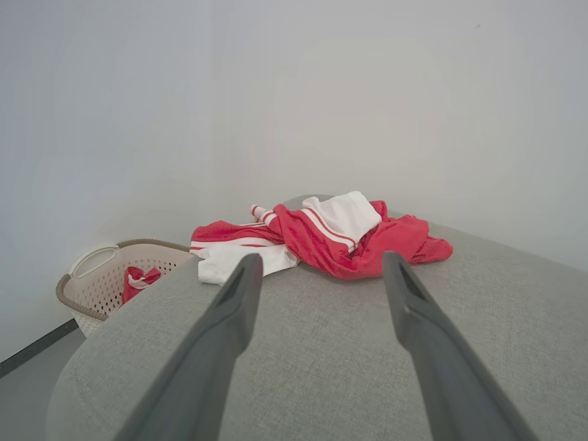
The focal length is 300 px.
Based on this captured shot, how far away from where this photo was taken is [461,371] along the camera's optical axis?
0.058 m

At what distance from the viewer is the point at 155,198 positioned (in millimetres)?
794

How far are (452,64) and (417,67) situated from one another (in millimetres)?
64

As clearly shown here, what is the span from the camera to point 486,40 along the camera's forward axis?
0.475 m

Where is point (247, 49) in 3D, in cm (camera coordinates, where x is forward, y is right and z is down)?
(68.4, -10.6, -39.3)

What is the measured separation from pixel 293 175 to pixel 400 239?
0.475m

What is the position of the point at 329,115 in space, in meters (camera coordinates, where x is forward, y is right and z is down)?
(0.661, 0.081, -0.236)

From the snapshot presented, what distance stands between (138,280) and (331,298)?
1.911 feet

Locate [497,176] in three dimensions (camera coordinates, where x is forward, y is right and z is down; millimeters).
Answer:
(554, 407, -89)

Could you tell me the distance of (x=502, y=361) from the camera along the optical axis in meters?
0.253

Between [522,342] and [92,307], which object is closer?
[522,342]

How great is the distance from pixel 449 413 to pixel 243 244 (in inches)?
12.52

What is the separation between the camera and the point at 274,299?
1.064ft

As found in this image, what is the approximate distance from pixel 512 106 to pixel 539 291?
0.355 metres

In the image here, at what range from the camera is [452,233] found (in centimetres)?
47.2

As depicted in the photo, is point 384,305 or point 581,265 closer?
point 384,305

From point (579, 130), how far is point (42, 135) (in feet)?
3.113

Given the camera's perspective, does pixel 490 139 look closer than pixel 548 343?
No

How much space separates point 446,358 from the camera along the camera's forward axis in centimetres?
6.1

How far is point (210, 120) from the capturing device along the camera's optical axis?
83.6 cm

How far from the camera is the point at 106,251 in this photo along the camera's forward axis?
71.4 cm

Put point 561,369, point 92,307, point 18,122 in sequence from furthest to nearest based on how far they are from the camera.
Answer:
point 92,307
point 18,122
point 561,369

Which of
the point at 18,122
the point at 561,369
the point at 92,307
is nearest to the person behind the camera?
the point at 561,369
